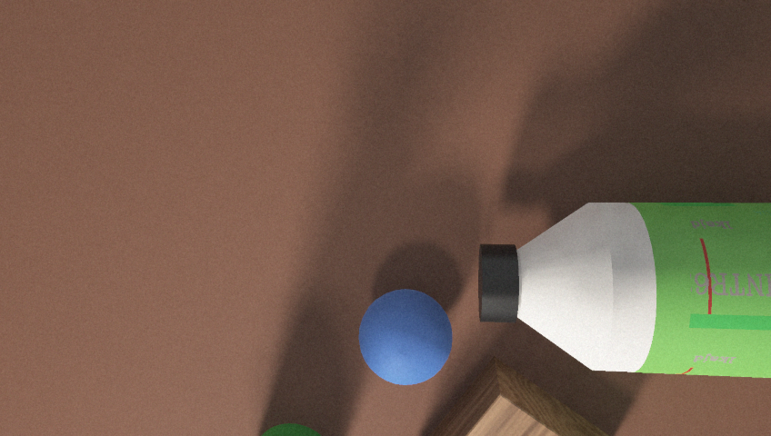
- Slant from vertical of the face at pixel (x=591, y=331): 52 deg
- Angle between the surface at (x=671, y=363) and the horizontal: 39 deg
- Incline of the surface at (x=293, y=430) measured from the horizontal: 90 deg
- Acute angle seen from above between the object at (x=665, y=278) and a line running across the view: 1 deg
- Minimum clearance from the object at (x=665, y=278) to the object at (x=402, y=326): 1.4 cm
